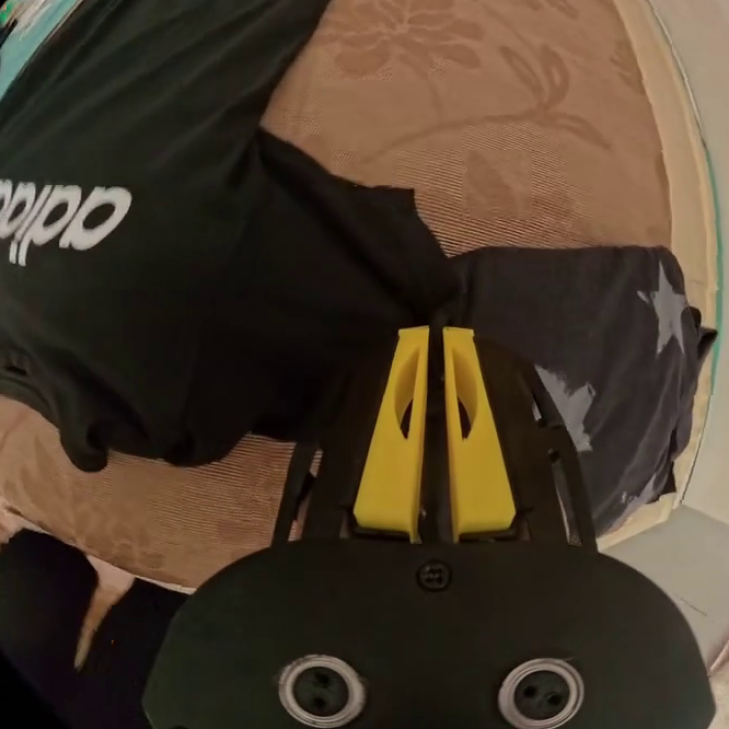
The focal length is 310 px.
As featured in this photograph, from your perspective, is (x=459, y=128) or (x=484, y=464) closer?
(x=484, y=464)

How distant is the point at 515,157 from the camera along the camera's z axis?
0.201 meters

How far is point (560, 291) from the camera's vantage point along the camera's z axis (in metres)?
0.156

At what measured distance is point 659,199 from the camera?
0.676 ft

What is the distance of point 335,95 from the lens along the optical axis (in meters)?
0.189

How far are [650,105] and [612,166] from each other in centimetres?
18.3

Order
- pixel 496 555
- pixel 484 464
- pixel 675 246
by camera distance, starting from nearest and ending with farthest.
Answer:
pixel 496 555 → pixel 484 464 → pixel 675 246

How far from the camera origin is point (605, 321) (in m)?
0.158

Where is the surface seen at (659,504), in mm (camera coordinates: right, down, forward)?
(401, 217, 275)

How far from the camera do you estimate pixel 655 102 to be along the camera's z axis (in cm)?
18.4

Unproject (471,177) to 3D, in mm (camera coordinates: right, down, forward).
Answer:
(80, -148, 204)

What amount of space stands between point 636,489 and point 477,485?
259 mm

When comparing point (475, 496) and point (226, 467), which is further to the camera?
point (226, 467)

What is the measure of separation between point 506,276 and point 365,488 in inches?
5.51

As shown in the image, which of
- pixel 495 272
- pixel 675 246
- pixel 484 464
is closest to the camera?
pixel 484 464

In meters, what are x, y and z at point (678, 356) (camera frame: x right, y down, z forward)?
(0.261, 0.000, 0.168)

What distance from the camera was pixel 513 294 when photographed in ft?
0.504

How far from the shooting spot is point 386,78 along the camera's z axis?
188 millimetres

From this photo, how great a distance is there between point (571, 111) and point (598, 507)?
0.378 m

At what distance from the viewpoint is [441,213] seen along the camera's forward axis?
0.208m

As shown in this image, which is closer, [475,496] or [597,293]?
[475,496]

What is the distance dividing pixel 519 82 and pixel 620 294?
0.758 ft

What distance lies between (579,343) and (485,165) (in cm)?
16.2
